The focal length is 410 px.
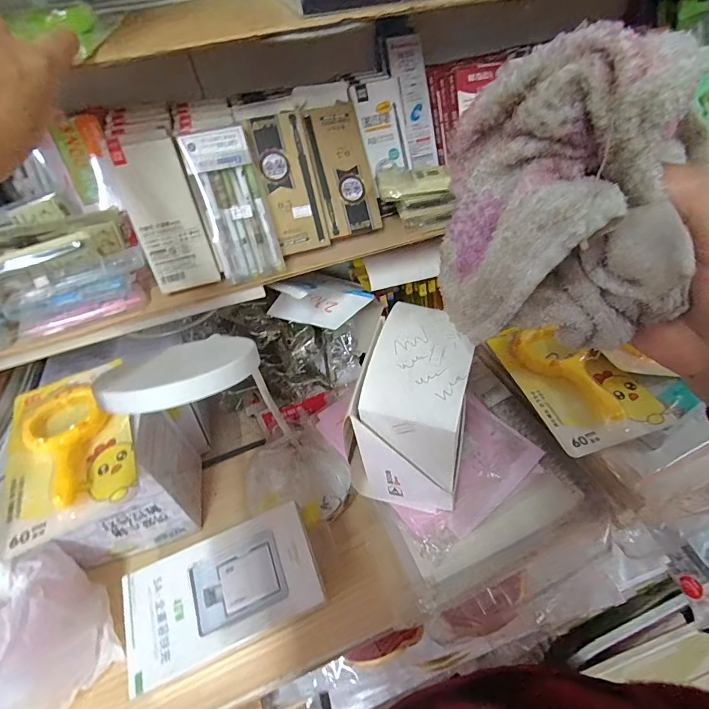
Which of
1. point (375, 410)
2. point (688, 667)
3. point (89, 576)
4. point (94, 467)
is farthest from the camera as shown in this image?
point (688, 667)

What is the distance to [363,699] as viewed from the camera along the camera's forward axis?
0.540m

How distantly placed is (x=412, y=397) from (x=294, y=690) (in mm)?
505

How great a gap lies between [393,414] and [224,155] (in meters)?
0.320

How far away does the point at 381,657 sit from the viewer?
22.21 inches

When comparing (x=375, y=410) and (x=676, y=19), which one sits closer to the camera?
(x=375, y=410)

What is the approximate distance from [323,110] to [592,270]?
42.6 cm

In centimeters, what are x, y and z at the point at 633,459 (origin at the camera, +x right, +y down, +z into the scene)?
(26.1, 9.8, 37.5)

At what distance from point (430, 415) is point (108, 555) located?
412mm

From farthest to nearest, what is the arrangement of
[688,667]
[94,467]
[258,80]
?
[688,667] > [258,80] > [94,467]

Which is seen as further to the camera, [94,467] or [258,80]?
[258,80]

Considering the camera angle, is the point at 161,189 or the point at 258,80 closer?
the point at 161,189

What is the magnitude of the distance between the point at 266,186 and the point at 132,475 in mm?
327

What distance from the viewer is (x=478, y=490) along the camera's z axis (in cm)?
40.8

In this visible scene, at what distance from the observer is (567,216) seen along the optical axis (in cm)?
14.8

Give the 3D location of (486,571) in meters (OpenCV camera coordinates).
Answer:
(0.125, 0.203, 0.384)

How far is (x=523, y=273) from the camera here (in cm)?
16.6

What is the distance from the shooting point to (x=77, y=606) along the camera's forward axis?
1.359ft

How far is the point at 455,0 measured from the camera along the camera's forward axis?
1.184ft

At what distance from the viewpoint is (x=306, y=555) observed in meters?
0.414

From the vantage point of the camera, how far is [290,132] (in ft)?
1.493

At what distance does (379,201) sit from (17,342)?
1.406ft

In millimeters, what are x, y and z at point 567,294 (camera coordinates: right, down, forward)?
(100, -28, 188)
